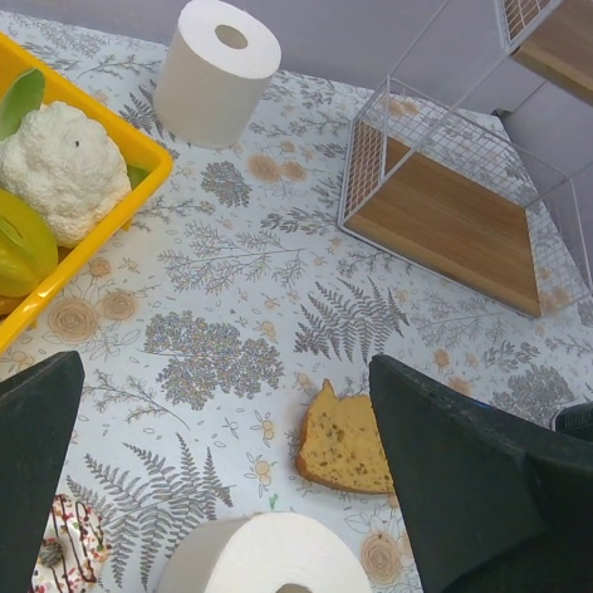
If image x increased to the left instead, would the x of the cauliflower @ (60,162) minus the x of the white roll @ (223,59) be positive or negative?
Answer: positive
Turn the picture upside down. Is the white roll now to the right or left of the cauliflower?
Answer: left
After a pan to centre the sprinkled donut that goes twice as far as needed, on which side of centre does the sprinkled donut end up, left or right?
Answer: right
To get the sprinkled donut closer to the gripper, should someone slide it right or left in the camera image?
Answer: right
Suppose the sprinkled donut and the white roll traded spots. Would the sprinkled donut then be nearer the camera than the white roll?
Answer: no
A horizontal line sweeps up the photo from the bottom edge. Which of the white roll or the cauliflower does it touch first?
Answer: the cauliflower
